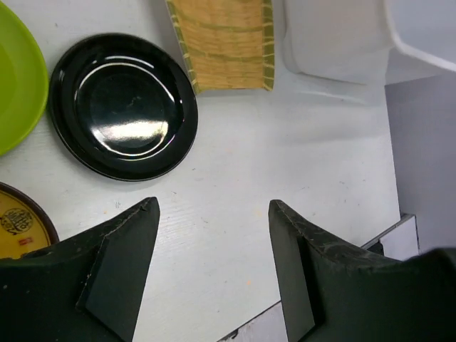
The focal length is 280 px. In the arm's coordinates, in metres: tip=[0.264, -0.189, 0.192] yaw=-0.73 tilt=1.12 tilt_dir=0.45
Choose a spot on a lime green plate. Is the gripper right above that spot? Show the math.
Lime green plate: at (23, 65)
Spot straight below the gripper: (114, 203)
Gap right in the image: about -0.086 m
Gap up in the image: about 0.117 m
Image right, in the arm's axes = (cos(yaw), sin(yaw)) = (cos(-0.73), sin(-0.73)) = (0.745, -0.667)
Image up, in the arm's axes = (-sin(yaw), cos(yaw)) = (0.667, 0.745)
Move = gap right * image right + gap up * image up = -0.086 * (0.745, -0.667) + 0.117 * (0.667, 0.745) = (0.014, 0.145) m
Target = tip + move = (0.264, -0.189) + (0.014, 0.145) = (0.278, -0.044) m
Distance to move = sqrt(0.014^2 + 0.145^2) = 0.146 m
Lined up (within 0.02 m)? 0.146 >= 0.02, so no
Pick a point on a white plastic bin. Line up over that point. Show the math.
White plastic bin: at (385, 42)
Spot straight below the gripper: (114, 203)
Gap right in the image: about 0.232 m
Gap up in the image: about 0.178 m
Image right, in the arm's axes = (cos(yaw), sin(yaw)) = (cos(-0.73), sin(-0.73)) = (0.745, -0.667)
Image up, in the arm's axes = (-sin(yaw), cos(yaw)) = (0.667, 0.745)
Move = gap right * image right + gap up * image up = 0.232 * (0.745, -0.667) + 0.178 * (0.667, 0.745) = (0.292, -0.022) m
Target = tip + move = (0.264, -0.189) + (0.292, -0.022) = (0.556, -0.211) m
Distance to move = sqrt(0.292^2 + (-0.022)^2) = 0.293 m
Lined up before moving (within 0.02 m)? 0.293 >= 0.02, so no
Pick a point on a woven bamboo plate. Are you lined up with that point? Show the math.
Woven bamboo plate: at (225, 35)
Spot straight below the gripper: (114, 203)
Gap right in the image: about 0.122 m
Gap up in the image: about 0.215 m
Image right, in the arm's axes = (cos(yaw), sin(yaw)) = (cos(-0.73), sin(-0.73)) = (0.745, -0.667)
Image up, in the arm's axes = (-sin(yaw), cos(yaw)) = (0.667, 0.745)
Move = gap right * image right + gap up * image up = 0.122 * (0.745, -0.667) + 0.215 * (0.667, 0.745) = (0.234, 0.079) m
Target = tip + move = (0.264, -0.189) + (0.234, 0.079) = (0.498, -0.110) m
Distance to move = sqrt(0.234^2 + 0.079^2) = 0.247 m
Lined up (within 0.02 m)? 0.247 >= 0.02, so no
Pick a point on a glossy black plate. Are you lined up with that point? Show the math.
Glossy black plate: at (124, 110)
Spot straight below the gripper: (114, 203)
Gap right in the image: about 0.004 m
Gap up in the image: about 0.096 m
Image right, in the arm's axes = (cos(yaw), sin(yaw)) = (cos(-0.73), sin(-0.73)) = (0.745, -0.667)
Image up, in the arm's axes = (-sin(yaw), cos(yaw)) = (0.667, 0.745)
Move = gap right * image right + gap up * image up = 0.004 * (0.745, -0.667) + 0.096 * (0.667, 0.745) = (0.067, 0.069) m
Target = tip + move = (0.264, -0.189) + (0.067, 0.069) = (0.331, -0.120) m
Distance to move = sqrt(0.067^2 + 0.069^2) = 0.096 m
Lined up (within 0.02 m)? 0.096 >= 0.02, so no
